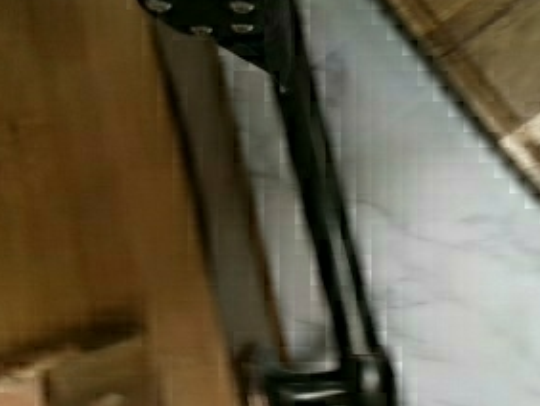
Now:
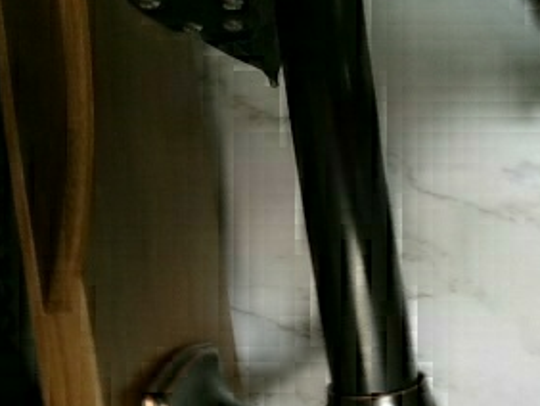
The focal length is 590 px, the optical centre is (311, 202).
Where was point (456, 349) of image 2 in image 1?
[445, 337]
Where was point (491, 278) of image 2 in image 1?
[462, 289]
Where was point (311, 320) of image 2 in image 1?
hidden
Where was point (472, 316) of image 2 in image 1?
[453, 315]
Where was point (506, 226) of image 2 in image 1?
[468, 255]
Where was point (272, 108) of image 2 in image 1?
hidden
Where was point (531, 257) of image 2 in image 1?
[486, 273]
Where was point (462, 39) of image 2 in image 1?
[429, 141]
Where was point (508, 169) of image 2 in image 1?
[466, 219]
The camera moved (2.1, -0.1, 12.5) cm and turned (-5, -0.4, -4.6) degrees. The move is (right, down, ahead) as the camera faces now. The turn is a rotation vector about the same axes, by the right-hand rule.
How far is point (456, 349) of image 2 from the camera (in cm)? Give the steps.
Same point in image 1: (445, 337)
Lens distortion: small
With the camera's turn undone = (445, 337) rotated by (5, 0.4, 4.6) degrees = (438, 294)
Parallax in y = 294 − 349 = -55 px
Pixels from centre = 294 − 202 = 92 px
Depth = (focal length × move down − pixels from centre × move ahead) / parallax = (590 × (-0.1) − 92 × 12.5) / (-55) = (-59 − 1150) / (-55) = -1209 / (-55) = 22.0 cm
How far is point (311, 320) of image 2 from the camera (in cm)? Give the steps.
Same point in image 1: hidden, so can't triangulate
Depth by eye ≈ 22.5 cm
